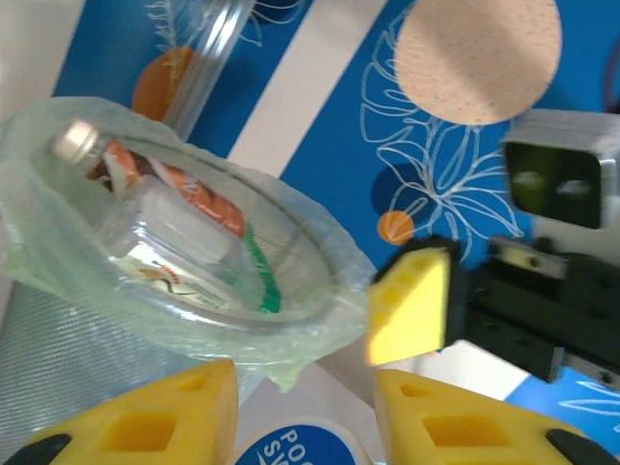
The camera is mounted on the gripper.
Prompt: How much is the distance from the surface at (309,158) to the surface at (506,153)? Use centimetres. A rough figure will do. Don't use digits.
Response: sixty-two centimetres

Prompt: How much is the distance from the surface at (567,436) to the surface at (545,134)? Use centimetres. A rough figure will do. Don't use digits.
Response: fourteen centimetres

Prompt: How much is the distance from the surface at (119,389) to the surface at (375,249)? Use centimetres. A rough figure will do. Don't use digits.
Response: fifty-five centimetres

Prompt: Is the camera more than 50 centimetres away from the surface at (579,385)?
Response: yes

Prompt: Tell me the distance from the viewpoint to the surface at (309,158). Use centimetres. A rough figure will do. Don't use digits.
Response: seventy-nine centimetres

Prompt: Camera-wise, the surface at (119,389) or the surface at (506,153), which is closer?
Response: the surface at (506,153)

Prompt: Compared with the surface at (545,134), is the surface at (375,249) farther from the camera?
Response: yes

